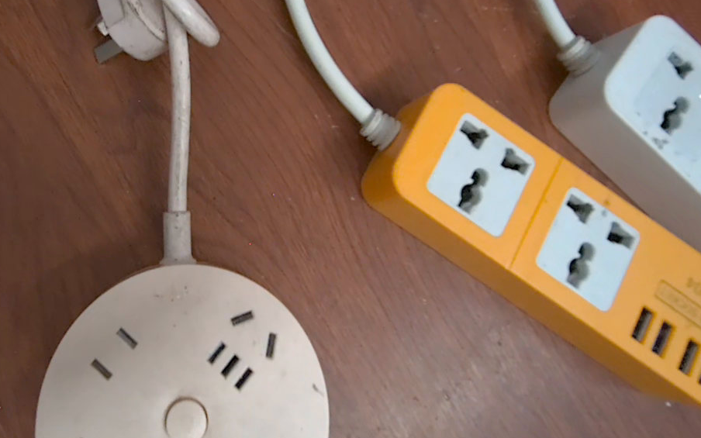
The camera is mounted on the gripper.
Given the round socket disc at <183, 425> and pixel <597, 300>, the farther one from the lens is pixel <597, 300>.
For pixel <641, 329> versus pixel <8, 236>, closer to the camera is pixel <8, 236>.
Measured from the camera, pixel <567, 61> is 25.5 centimeters away.
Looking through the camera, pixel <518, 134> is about 21.6 centimeters away.
